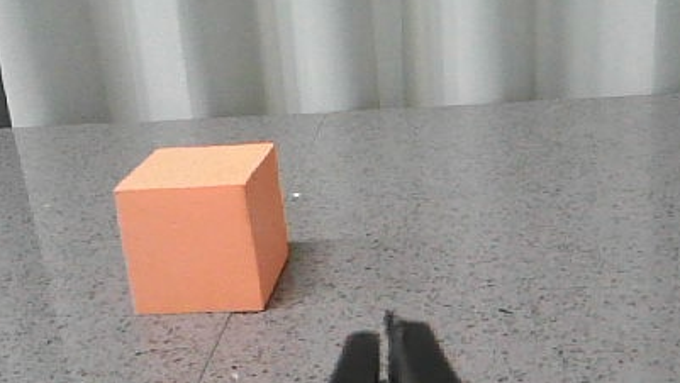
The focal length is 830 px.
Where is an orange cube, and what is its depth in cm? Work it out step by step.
Location: (200, 210)
Opposite edges: (121, 234), (286, 225)
Size in pixels = √((286 − 121)² + (234 − 225)²) = 165 px
Physical size ≈ 8.0 cm
Distance = focal length × physical size / size in pixels = 830 × 8.0 / 165 = 40.2 cm
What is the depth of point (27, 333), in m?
0.378
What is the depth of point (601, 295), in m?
0.371
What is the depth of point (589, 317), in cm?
35.4
